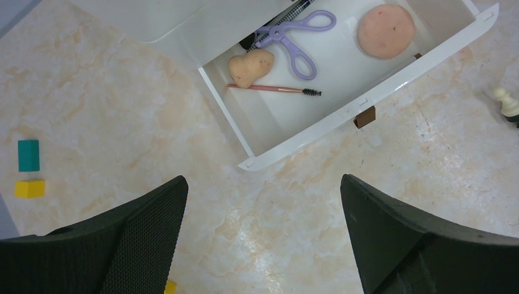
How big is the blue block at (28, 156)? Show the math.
Physical size ≈ 4.9 cm
Edge pixels: (28, 139), (29, 171)
Size in pixels = √((29 - 28)² + (171 - 139)²) = 32 px
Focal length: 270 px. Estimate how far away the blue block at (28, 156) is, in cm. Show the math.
Distance from the camera = focal length · physical size / size in pixels = 270 · 4.9 / 32 = 41.3 cm
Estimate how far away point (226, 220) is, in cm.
35.3
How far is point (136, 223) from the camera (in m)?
0.089
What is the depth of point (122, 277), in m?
0.080
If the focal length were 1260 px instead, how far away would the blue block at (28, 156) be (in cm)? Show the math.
Distance from the camera = focal length · physical size / size in pixels = 1260 · 4.9 / 32 = 192.9 cm
